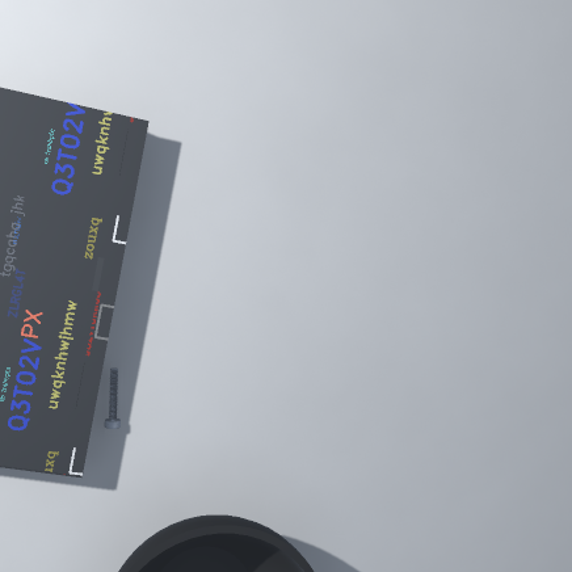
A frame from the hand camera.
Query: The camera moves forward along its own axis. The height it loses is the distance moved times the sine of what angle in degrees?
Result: approx. 75°
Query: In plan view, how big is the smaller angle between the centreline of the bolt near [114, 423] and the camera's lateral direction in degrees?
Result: approx. 88°
